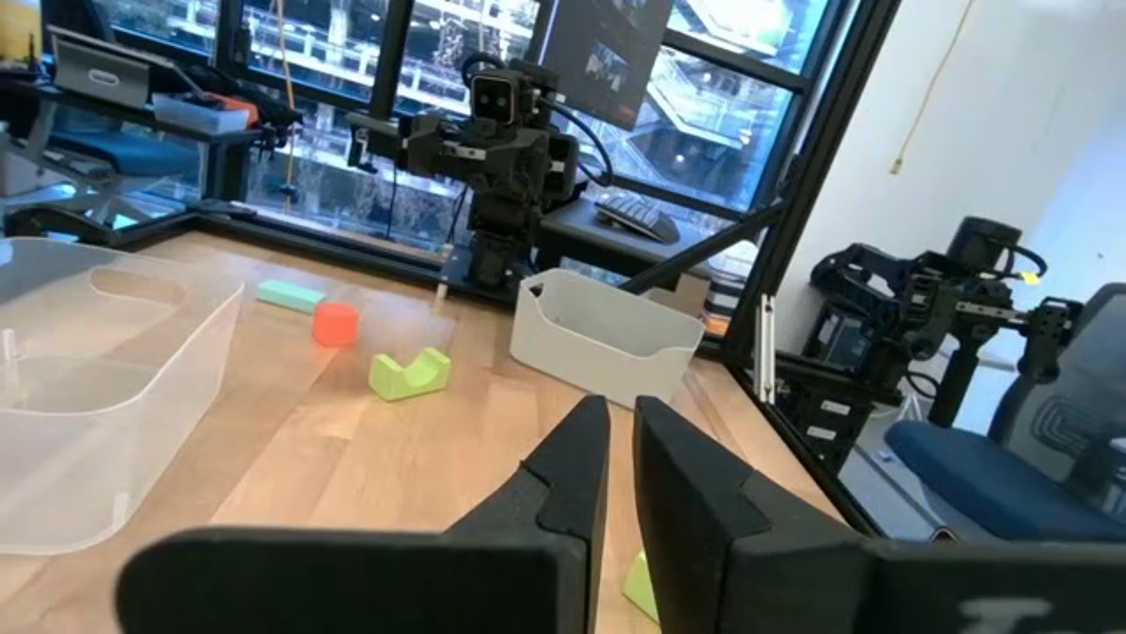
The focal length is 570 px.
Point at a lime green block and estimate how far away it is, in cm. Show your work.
Location: (396, 381)
Endpoints: (371, 379), (449, 368)
Span in the image = sqrt((449 - 371)**2 + (379 - 368)**2) = 79 px
Real span ~ 6.8 cm
Distance = focal length * real span / span in the image = 570 * 6.8 / 79 = 49.1 cm
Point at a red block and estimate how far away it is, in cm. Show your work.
Location: (335, 317)
Endpoints: (314, 324), (358, 324)
Span in the image = 358 - 314 = 44 px
Real span ~ 3.9 cm
Distance = focal length * real span / span in the image = 570 * 3.9 / 44 = 50.5 cm
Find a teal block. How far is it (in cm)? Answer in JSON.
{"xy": [284, 293], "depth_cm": 58.4}
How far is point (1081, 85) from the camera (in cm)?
284.3
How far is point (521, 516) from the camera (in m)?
0.062
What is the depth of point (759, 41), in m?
3.379
